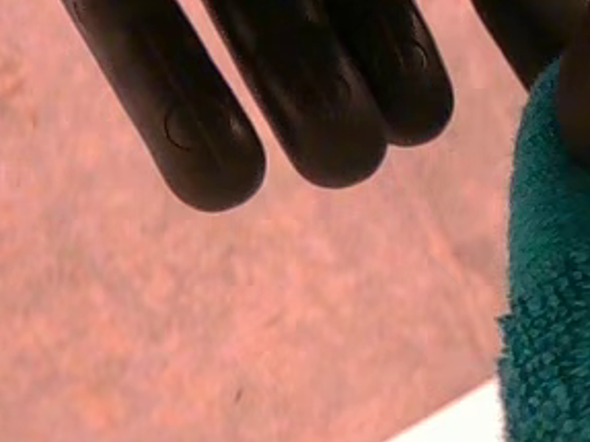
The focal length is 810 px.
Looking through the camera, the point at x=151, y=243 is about sixty-nine centimetres away.
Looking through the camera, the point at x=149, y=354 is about sixty-nine centimetres away.
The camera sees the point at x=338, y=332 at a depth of seventy centimetres.
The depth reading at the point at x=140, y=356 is sixty-nine centimetres.
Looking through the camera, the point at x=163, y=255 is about sixty-nine centimetres away.
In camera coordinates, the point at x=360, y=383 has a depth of seventy-one centimetres.
